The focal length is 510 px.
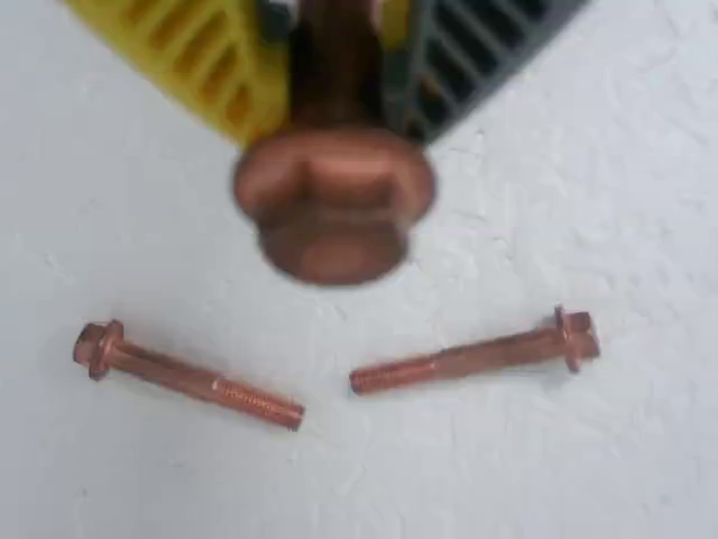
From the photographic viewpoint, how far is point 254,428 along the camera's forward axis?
0.291 m

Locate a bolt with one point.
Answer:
(333,209)
